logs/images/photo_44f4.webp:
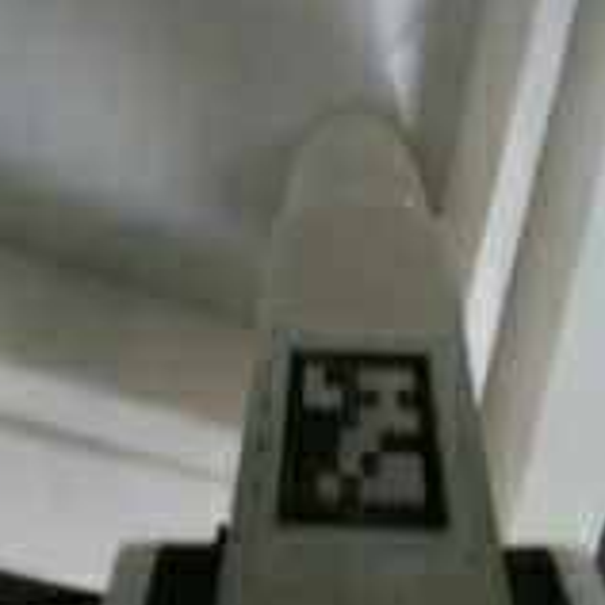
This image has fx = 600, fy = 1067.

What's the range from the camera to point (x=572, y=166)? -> 11.0 cm from the camera.
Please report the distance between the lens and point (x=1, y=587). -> About 16.9 cm from the camera.
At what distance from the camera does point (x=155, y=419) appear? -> I'd say 12.3 cm.
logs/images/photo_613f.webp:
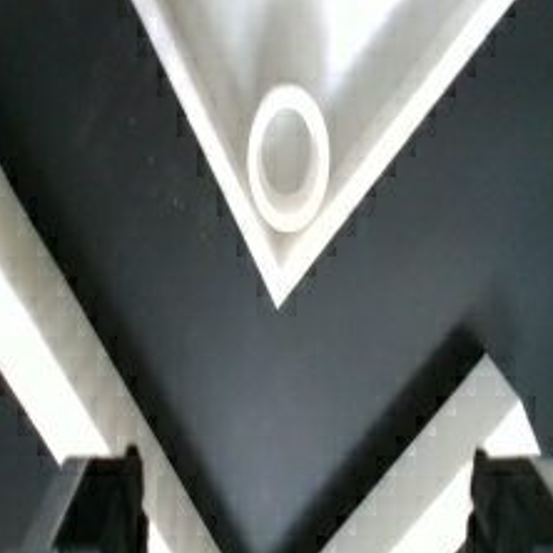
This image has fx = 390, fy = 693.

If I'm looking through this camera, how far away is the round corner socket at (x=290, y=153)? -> It's about 18.0 cm away.
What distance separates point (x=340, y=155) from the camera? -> It's roughly 18.0 cm from the lens.
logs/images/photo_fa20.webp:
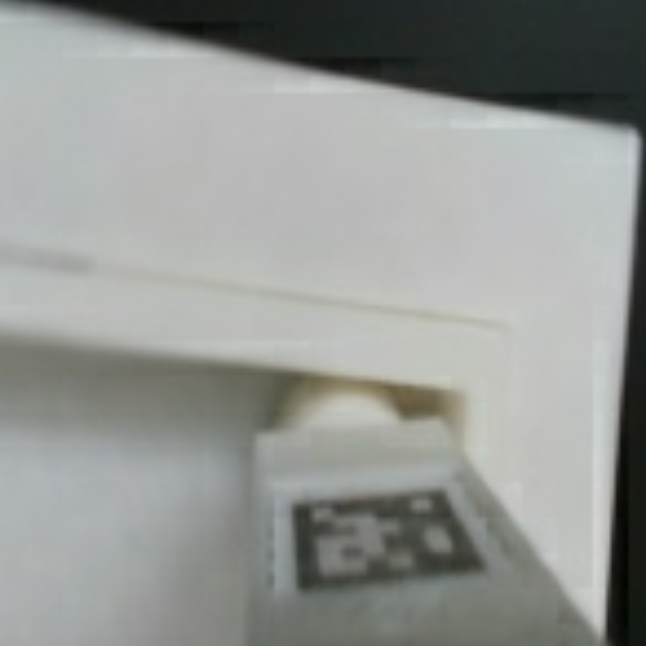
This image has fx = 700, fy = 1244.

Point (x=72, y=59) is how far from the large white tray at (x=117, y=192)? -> They're about 1.3 cm apart.
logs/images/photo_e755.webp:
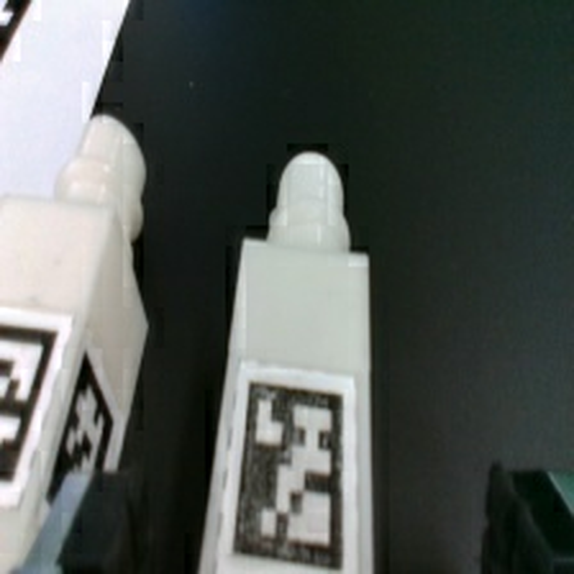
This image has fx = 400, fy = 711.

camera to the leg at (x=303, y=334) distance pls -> It's 8.8 cm away.
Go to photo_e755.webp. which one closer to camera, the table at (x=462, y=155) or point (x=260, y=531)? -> That would be point (x=260, y=531).
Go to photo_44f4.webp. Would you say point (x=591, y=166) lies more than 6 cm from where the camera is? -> yes
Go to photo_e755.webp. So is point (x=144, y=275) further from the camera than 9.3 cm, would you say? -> yes
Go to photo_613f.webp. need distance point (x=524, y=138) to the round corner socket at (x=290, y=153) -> Looks like 11.0 cm.
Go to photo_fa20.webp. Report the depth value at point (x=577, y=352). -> I'd estimate 11.7 cm.
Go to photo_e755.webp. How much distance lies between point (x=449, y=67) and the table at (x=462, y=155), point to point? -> I'd say 3.2 cm.
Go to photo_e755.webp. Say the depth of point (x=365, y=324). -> Estimated at 9.0 cm.
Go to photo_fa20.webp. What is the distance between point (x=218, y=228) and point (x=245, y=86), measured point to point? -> Close to 1.3 cm.
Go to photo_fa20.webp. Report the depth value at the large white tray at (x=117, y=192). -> Maybe 11.2 cm.
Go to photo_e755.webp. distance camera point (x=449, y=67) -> Around 17.3 cm.
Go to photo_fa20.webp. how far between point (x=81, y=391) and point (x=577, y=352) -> approx 9.4 cm
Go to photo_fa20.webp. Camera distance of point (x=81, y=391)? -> Depth: 14.1 cm.
